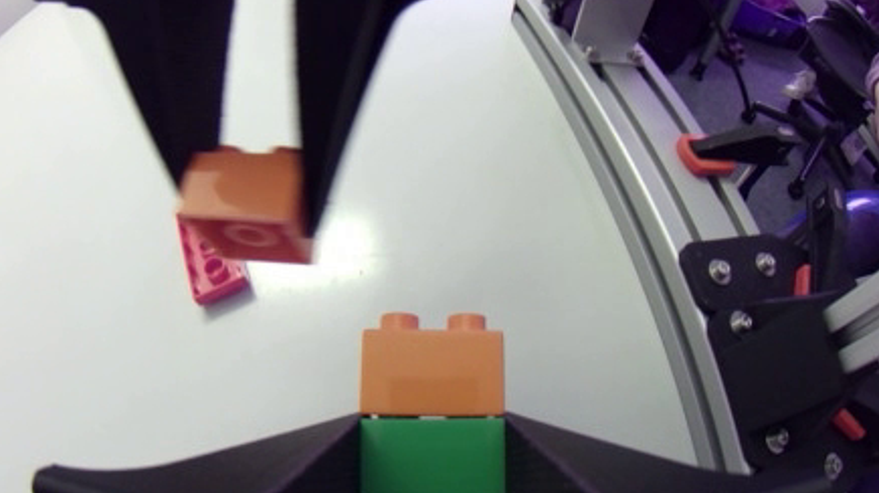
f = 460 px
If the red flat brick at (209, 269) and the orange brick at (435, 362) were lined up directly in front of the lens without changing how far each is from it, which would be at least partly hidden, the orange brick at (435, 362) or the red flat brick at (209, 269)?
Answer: The red flat brick
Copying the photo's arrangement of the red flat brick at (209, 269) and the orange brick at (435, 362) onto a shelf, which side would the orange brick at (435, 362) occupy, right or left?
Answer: Right
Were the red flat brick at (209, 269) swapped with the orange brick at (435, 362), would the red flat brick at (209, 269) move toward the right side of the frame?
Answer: Yes
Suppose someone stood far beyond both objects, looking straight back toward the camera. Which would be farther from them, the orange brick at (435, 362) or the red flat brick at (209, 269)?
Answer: The orange brick
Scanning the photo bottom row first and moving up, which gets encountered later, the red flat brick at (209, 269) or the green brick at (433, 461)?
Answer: The red flat brick
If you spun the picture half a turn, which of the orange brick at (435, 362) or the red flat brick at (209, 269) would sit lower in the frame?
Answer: The red flat brick
